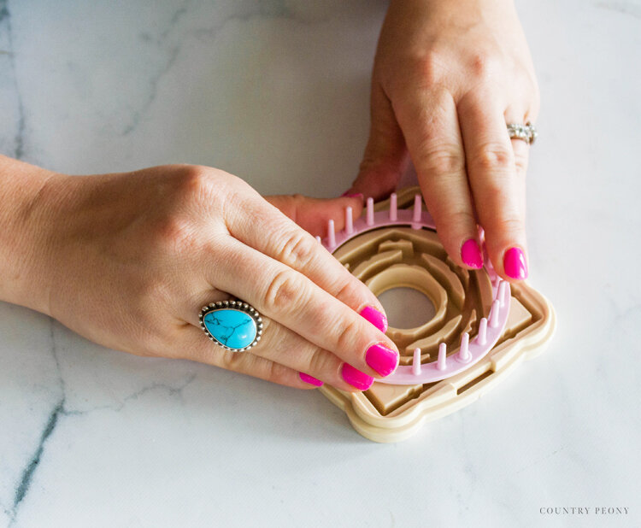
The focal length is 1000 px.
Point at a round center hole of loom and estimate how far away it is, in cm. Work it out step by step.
Pixel: (407, 308)
Edges: (379, 300), (434, 314)
Span in pixels = √((434 - 379)² + (314 - 300)²) = 57 px
True span ≈ 2.6 cm
Depth = focal length × true span / span in pixels = 1000 × 2.6 / 57 = 45.6 cm
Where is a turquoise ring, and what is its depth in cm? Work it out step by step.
Pixel: (232, 325)
Edges: (199, 313), (261, 334)
Span in pixels = √((261 - 199)² + (334 - 313)²) = 65 px
True span ≈ 2.6 cm
Depth = focal length × true span / span in pixels = 1000 × 2.6 / 65 = 40.0 cm
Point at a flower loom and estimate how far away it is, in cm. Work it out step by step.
Pixel: (454, 329)
Edges: (391, 196), (462, 406)
Span in pixels = √((462 - 391)² + (406 - 196)²) = 222 px
True span ≈ 9.6 cm
Depth = focal length × true span / span in pixels = 1000 × 9.6 / 222 = 43.2 cm
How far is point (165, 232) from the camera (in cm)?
40.2
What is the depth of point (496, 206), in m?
0.427
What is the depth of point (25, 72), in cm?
54.9
